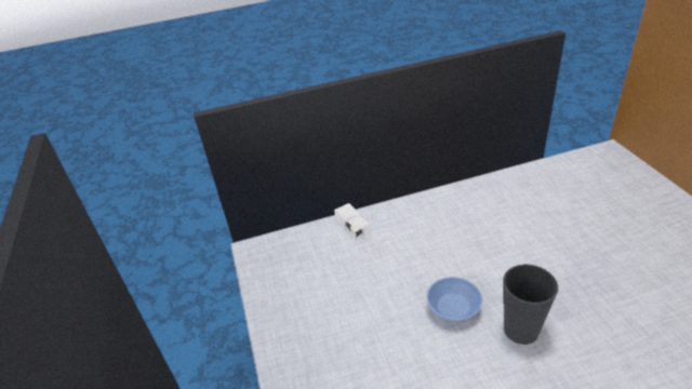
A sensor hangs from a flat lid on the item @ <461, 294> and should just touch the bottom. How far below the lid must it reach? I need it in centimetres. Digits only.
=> 1.9
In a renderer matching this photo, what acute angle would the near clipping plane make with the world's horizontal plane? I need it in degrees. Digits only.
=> 51
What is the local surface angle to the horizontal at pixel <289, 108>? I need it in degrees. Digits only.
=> 90
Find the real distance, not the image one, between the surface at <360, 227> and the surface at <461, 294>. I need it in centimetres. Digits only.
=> 21.4
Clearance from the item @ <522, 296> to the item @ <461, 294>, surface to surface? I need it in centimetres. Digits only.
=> 3.2
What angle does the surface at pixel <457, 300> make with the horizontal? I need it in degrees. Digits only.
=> 1
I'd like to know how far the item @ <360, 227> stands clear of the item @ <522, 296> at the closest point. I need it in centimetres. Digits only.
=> 27.6
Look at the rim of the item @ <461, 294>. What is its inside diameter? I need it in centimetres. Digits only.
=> 7.7
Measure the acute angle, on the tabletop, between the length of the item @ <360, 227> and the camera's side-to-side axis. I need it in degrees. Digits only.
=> 60
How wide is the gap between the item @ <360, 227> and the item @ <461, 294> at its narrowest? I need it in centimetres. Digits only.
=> 17.0
